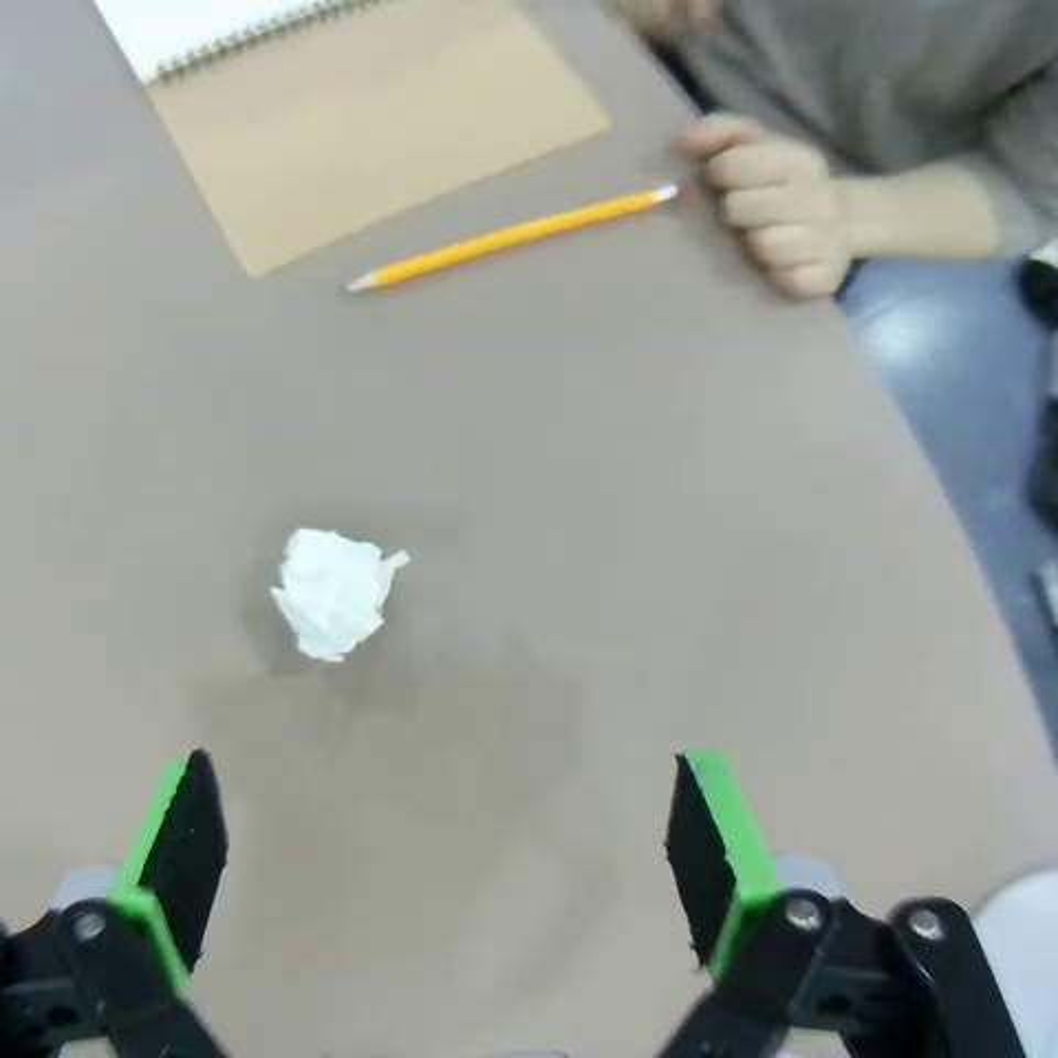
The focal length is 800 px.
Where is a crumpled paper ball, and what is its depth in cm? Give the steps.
Location: (336, 591)
Edges: (310, 658), (352, 539)
Size in pixels = √((352 - 310)² + (658 - 539)²) = 126 px
True size ≈ 4.9 cm
Depth = focal length · true size / size in pixels = 800 · 4.9 / 126 = 31.1 cm
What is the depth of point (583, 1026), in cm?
32.7
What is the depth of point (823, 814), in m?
0.354
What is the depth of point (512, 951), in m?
0.327
